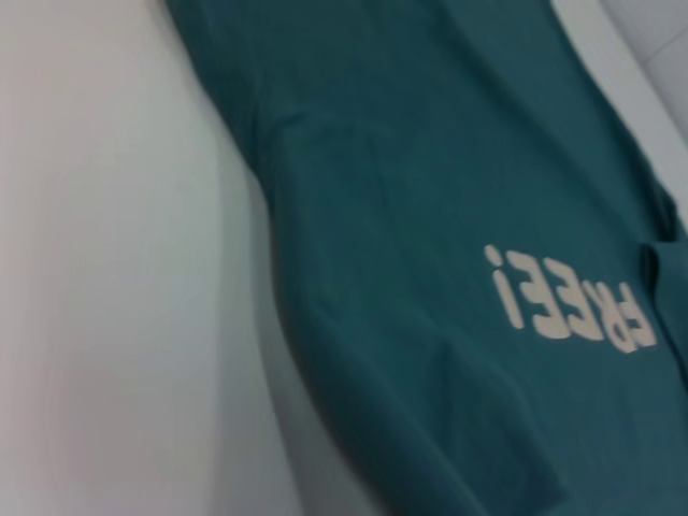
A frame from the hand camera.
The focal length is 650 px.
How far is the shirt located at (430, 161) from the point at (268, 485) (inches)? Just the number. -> 8.5
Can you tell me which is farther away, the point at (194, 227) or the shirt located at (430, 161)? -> shirt located at (430, 161)
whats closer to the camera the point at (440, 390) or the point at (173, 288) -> point at (173, 288)
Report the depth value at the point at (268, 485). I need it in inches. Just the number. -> 7.6
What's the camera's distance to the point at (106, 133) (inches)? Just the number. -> 8.8
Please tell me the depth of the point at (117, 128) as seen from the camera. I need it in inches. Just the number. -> 9.0
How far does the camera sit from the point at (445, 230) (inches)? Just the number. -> 13.0
